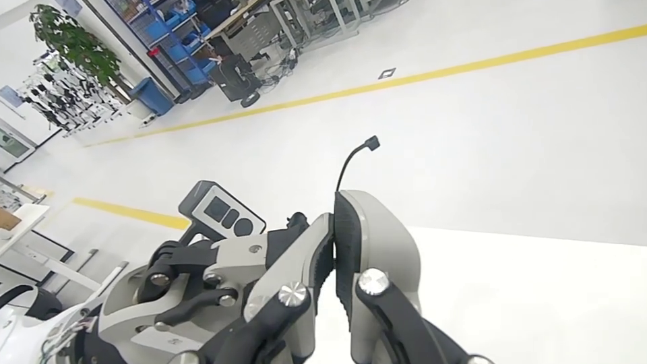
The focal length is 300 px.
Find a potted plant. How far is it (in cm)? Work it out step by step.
Location: (56, 29)
Edge pixels: (72, 63), (93, 35)
Span in the image = sqrt((93 - 72)^2 + (63 - 35)^2) = 35 px
Physical span ≈ 51.2 cm
Distance = focal length * physical span / span in the image = 300 * 51.2 / 35 = 438.9 cm
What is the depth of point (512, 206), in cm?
118.3
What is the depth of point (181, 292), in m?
0.15
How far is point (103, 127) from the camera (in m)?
5.78
